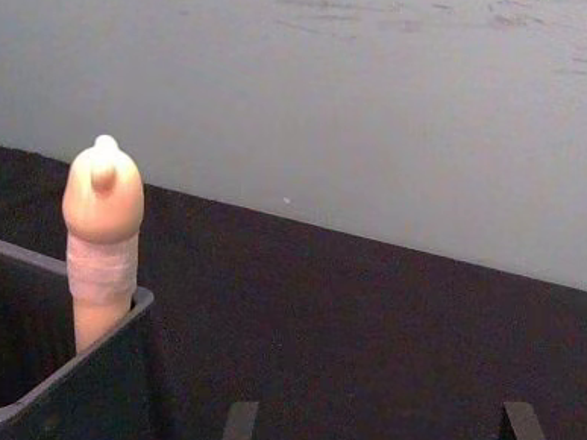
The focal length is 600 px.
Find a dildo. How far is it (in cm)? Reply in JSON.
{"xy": [100, 246], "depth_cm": 12.9}
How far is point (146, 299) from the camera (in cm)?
15.1
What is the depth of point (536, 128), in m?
0.37
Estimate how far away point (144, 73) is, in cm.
45.7
